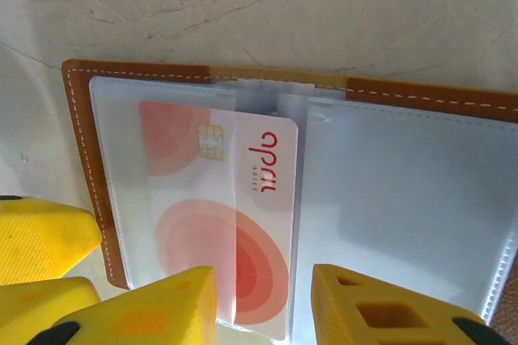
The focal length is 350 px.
On the wrist cam picture, the card holder at 517,318 is away from where the fingers aim, vertically, by 0.006m down.
The lateral offset of the card holder at 517,318 from the gripper fingertips is 0.066m right.
